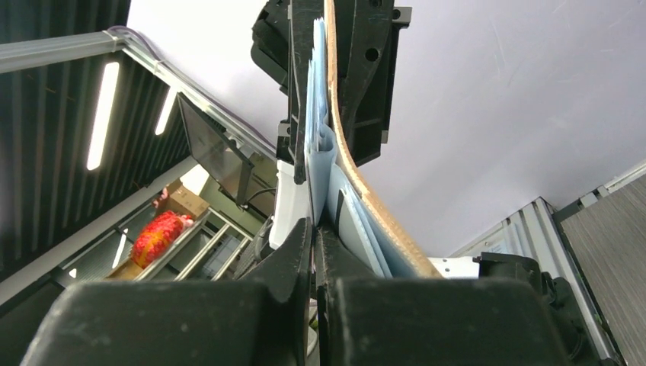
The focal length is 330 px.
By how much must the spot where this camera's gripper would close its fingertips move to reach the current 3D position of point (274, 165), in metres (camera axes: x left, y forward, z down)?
(0.103, 0.638, -0.069)

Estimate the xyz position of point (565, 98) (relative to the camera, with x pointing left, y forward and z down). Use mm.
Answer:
(-414, 547, -148)

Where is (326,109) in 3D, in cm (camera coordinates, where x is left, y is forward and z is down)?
(-0.3, 13.7, -3.2)

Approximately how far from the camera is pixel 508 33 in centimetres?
52.5

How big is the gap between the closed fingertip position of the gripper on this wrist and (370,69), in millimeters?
96

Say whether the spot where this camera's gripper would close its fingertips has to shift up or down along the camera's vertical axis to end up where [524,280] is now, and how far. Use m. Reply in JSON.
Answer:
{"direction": "down", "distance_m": 0.090}

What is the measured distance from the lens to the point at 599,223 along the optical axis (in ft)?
1.607

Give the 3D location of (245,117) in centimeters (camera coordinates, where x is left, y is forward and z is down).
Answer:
(16.9, 76.1, -16.2)

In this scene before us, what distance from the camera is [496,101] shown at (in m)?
0.583

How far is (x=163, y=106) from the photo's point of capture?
3.637 meters

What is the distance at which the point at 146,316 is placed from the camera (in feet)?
0.105

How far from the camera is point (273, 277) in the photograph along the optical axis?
83mm

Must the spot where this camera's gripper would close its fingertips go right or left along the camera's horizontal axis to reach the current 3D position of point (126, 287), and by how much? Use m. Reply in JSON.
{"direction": "left", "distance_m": 0.017}

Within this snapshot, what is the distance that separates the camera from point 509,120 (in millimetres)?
593

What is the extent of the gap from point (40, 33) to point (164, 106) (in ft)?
5.889

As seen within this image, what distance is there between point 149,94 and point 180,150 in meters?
1.334

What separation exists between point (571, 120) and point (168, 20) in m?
0.804

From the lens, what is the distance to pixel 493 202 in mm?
686

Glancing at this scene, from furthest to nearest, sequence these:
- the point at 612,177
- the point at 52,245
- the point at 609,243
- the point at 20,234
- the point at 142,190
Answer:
the point at 142,190 → the point at 52,245 → the point at 20,234 → the point at 612,177 → the point at 609,243

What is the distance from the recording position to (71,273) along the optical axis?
3.514 metres

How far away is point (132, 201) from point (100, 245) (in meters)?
0.618

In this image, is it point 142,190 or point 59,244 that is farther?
point 142,190

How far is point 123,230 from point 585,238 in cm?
444.0

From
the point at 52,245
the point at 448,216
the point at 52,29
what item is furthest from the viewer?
the point at 52,245

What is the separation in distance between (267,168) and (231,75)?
0.219m

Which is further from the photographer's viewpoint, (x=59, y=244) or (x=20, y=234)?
(x=59, y=244)

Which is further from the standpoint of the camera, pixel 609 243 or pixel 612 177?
pixel 612 177
